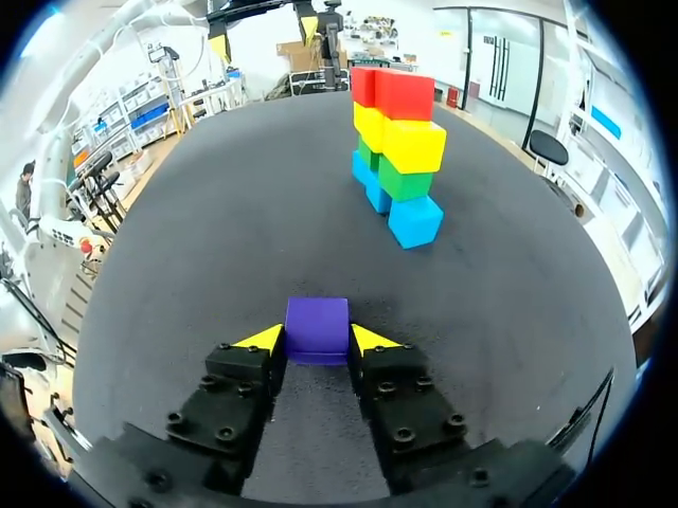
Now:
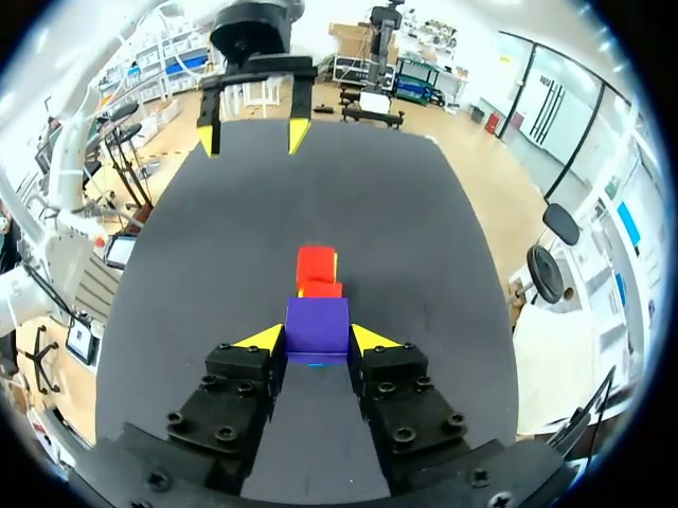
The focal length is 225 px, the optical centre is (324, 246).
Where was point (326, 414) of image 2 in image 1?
[464, 313]
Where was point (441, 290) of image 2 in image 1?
[486, 169]
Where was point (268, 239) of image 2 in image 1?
[290, 157]
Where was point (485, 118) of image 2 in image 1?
[444, 94]
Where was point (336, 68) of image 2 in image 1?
[292, 85]
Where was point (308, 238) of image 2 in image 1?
[335, 148]
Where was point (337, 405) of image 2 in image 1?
[470, 294]
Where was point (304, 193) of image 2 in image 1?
[313, 127]
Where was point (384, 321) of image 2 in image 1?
[455, 192]
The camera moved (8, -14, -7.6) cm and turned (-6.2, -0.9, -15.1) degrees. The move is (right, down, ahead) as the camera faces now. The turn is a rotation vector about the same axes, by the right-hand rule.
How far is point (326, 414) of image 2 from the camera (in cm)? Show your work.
In image 1: (464, 313)
Lens distortion: too large to triangulate
Depth by eye: about 20.5 cm
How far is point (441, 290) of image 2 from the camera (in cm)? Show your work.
In image 1: (486, 169)
Lens distortion: too large to triangulate
Depth by eye: about 30.7 cm
